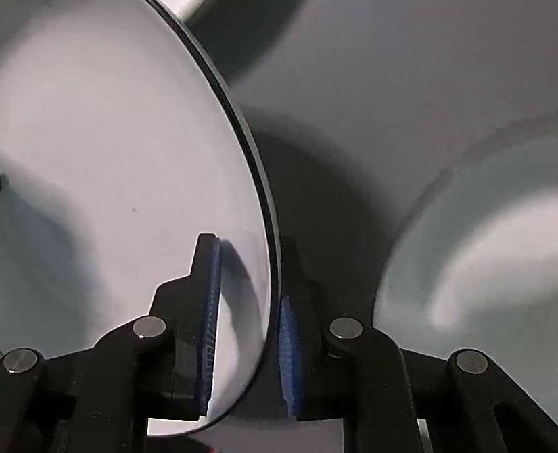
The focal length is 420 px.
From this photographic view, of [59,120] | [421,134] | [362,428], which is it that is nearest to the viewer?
[362,428]

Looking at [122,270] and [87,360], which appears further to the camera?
[122,270]

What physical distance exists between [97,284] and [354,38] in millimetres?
136

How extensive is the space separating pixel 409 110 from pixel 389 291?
70mm

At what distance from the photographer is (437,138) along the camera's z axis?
14.6 cm

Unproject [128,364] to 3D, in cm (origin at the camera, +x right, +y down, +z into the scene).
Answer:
(-2.5, 2.5, 6.8)

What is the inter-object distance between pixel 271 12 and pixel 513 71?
10.0 cm

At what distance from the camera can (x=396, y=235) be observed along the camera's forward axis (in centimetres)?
16.0

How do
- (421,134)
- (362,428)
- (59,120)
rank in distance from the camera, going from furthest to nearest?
(421,134) → (59,120) → (362,428)

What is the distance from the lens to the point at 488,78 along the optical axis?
134mm

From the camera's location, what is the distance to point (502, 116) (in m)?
0.136

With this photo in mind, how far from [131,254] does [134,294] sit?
0.016m

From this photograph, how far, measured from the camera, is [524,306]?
0.479ft

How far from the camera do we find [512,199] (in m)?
0.141

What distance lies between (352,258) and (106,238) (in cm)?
9.5

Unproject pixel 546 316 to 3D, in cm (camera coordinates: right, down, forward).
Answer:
(10.9, 4.2, 14.4)

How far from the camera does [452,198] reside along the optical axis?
0.150 metres

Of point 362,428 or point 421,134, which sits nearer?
point 362,428

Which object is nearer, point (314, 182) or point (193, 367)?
point (193, 367)

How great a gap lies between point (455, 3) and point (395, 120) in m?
0.052

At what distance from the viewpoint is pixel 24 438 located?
0.171ft

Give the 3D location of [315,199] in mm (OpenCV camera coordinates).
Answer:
(15, -11, 167)

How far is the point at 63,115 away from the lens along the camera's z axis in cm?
12.5
